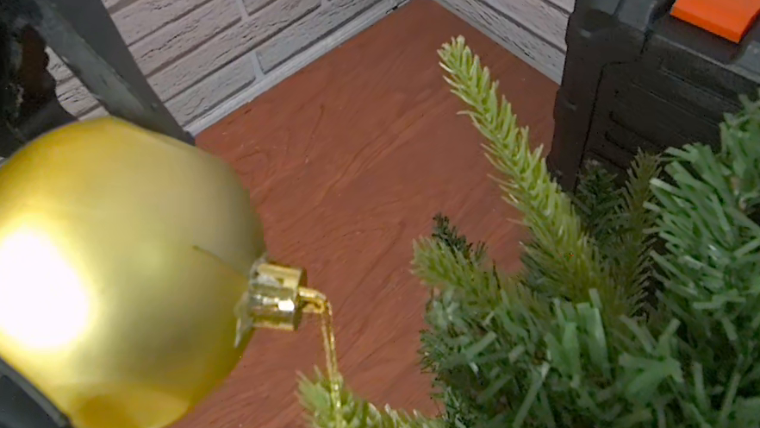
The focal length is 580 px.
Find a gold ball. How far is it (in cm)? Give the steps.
Position in the image: (114, 241)
Edge pixels: (11, 157), (226, 374)
Size in the image = sqrt((226 - 11)**2 + (374 - 157)**2) = 305 px
True size ~ 5.2 cm
Distance = focal length * true size / size in the image = 580 * 5.2 / 305 = 9.9 cm
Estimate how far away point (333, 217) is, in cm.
58.5
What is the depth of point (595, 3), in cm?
34.4
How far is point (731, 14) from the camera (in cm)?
30.5
